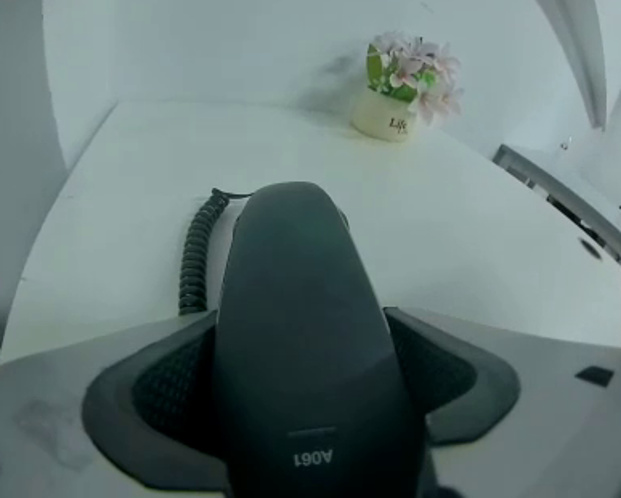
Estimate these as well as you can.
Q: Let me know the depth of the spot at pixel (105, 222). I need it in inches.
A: Approximately 5.2 inches.
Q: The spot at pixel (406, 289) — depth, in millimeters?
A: Approximately 170 millimeters.
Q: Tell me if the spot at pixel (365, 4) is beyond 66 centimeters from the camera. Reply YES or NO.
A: NO.
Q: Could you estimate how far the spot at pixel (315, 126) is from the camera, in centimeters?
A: Approximately 36.2 centimeters.
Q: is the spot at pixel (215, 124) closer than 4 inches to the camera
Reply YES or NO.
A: NO.
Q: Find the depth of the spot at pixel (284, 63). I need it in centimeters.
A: Approximately 33.5 centimeters.
